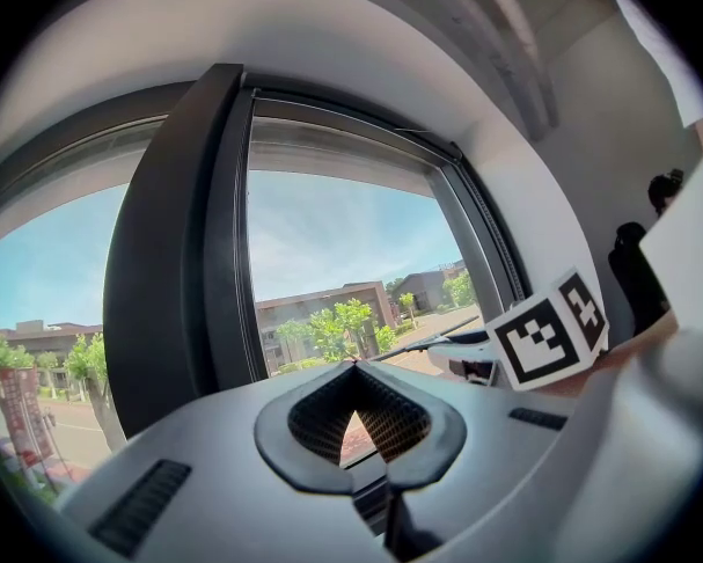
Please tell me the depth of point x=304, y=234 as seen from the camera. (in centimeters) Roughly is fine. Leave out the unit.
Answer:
42
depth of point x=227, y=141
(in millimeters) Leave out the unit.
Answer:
185
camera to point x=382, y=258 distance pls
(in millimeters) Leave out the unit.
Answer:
525
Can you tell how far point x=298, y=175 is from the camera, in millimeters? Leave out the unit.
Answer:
435
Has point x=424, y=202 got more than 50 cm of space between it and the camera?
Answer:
Yes
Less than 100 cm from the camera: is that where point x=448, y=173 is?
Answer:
Yes
